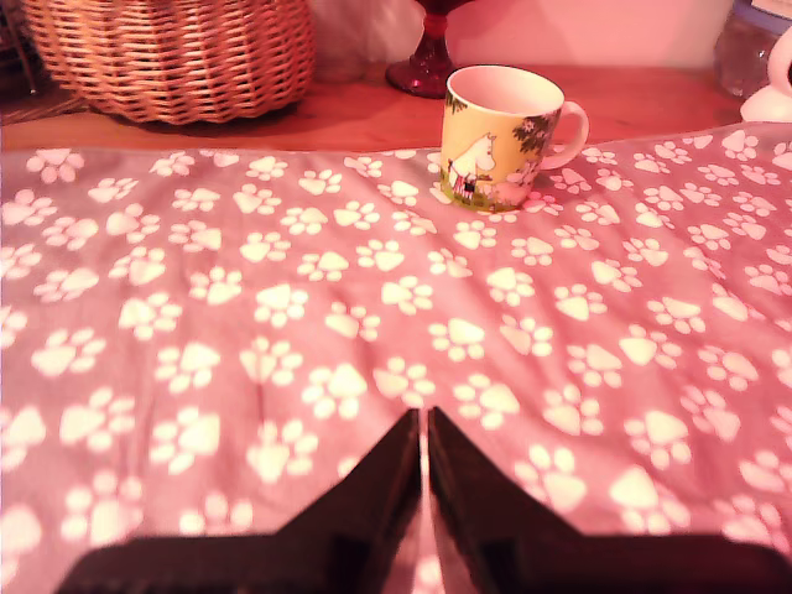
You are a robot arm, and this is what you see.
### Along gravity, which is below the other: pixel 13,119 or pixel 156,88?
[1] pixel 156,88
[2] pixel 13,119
2

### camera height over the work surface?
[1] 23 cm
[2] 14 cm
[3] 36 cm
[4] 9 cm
1

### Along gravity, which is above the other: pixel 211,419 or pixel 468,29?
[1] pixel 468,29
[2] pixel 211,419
1

